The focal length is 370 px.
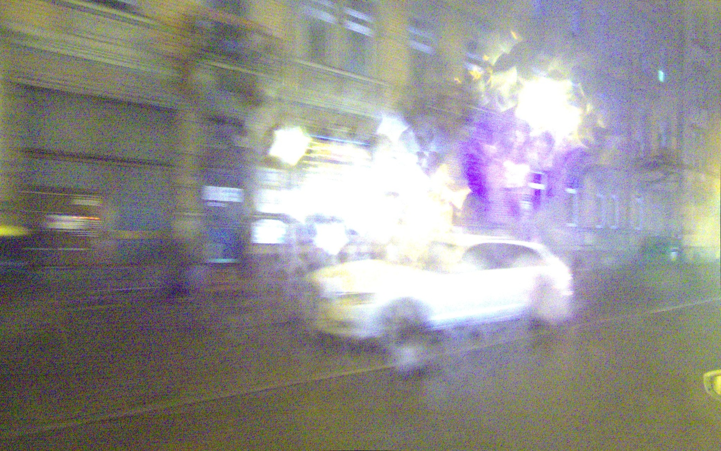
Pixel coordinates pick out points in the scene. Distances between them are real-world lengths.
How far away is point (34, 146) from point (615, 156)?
66.1ft

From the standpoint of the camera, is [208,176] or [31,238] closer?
[31,238]

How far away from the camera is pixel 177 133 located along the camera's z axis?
782cm

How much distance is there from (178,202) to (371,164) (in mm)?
4914

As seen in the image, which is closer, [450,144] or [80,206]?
[80,206]

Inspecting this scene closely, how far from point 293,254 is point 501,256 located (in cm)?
485

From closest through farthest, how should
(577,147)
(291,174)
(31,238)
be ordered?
(31,238) → (291,174) → (577,147)

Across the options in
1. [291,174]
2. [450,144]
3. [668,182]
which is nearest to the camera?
[291,174]

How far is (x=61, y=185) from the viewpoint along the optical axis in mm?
6908

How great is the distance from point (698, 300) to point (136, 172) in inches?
512

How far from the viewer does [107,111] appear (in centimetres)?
734

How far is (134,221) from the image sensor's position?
7.55 meters

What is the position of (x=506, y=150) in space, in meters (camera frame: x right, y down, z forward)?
(5.05, -2.62, 13.00)

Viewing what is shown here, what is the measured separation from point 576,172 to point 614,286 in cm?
612

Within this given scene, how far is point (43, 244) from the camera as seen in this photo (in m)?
6.83

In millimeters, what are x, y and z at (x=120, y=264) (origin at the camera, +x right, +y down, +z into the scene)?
(-4833, 699, 7356)

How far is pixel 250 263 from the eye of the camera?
8329mm

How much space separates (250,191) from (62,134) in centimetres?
353

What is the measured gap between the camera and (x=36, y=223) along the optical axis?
6763 millimetres

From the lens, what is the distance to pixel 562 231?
14704mm

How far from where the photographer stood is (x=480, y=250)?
592cm

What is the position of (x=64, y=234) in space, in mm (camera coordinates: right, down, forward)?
(-5640, 110, 6966)

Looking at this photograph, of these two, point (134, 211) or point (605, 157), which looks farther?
point (605, 157)
